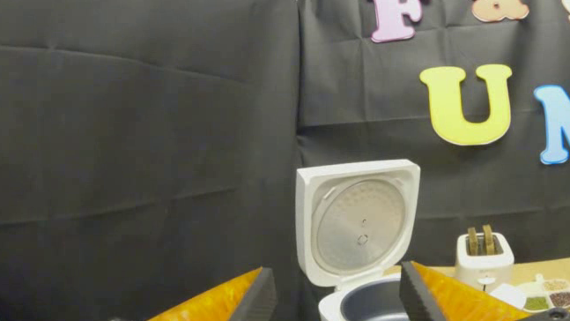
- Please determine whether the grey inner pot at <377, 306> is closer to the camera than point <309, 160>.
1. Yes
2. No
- 1
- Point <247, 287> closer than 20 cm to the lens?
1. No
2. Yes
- 2
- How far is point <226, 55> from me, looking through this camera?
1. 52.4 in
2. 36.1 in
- 2
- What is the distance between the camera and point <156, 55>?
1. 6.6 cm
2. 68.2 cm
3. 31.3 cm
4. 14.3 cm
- 2
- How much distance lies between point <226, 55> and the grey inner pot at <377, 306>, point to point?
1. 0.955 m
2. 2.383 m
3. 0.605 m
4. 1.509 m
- 1
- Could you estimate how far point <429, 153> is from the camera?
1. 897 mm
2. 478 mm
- 1
